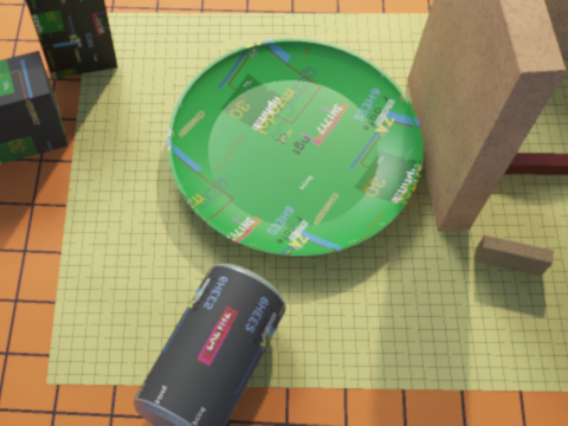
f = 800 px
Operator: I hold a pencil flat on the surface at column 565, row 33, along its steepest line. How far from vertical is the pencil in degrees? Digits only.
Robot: 3
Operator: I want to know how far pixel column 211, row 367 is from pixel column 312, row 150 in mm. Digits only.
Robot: 233
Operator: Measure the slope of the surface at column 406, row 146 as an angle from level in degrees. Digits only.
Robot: 30
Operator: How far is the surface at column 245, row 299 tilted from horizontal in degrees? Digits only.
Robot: 13
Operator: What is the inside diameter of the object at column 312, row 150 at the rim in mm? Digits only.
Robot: 210
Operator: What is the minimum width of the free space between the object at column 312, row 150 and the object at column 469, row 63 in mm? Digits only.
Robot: 4
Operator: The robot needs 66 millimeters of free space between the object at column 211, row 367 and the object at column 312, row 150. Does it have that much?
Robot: no
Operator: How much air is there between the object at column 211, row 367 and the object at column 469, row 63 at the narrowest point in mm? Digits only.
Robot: 150
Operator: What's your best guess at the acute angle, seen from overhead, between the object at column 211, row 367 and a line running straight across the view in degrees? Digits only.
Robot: 64
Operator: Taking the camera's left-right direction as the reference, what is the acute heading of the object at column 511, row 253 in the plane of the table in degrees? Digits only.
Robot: 13
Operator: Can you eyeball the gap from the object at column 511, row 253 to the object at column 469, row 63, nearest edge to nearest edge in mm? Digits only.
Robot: 17
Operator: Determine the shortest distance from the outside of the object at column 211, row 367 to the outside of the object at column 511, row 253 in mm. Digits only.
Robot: 164
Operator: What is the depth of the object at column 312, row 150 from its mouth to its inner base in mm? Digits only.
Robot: 18
